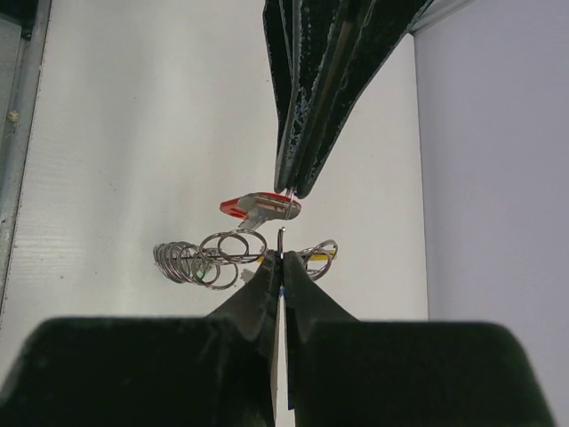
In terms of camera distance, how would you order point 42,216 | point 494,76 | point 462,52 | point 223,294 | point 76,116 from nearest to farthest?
point 42,216
point 76,116
point 223,294
point 494,76
point 462,52

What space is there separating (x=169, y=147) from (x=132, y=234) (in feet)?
0.367

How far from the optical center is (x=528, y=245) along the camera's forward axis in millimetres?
621

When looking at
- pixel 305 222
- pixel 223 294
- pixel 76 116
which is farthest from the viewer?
pixel 305 222

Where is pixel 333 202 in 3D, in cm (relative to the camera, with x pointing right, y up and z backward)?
(8.0, 2.3, -57.9)

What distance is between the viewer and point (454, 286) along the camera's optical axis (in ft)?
2.326

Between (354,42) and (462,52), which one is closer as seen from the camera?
(354,42)

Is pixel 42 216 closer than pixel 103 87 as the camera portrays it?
Yes

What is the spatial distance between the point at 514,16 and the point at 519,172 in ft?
1.061

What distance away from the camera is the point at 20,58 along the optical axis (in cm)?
32.9

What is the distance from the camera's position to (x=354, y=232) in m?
0.602

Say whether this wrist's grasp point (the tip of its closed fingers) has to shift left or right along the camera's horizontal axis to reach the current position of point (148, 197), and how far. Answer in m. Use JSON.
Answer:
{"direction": "left", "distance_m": 0.152}

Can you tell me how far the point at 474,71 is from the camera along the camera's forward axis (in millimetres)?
737

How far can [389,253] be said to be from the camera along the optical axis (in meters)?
0.659

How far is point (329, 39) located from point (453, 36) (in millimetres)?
862

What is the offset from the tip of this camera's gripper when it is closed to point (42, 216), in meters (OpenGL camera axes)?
(-0.228, 0.017, -0.173)

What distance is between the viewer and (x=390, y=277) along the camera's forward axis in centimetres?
65.1

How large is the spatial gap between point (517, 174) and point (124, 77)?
677 mm

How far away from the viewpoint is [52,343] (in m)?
0.032

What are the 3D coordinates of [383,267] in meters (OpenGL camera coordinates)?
(0.181, -0.095, -0.642)

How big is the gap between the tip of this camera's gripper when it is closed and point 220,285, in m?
0.300

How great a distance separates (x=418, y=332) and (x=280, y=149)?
0.098 meters

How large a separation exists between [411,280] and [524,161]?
308 millimetres

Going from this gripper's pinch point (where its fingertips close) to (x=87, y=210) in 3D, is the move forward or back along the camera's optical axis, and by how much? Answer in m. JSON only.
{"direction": "forward", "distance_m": 0.198}

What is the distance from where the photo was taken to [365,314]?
59.4 centimetres

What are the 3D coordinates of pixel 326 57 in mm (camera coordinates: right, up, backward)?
(12, 45, -98)
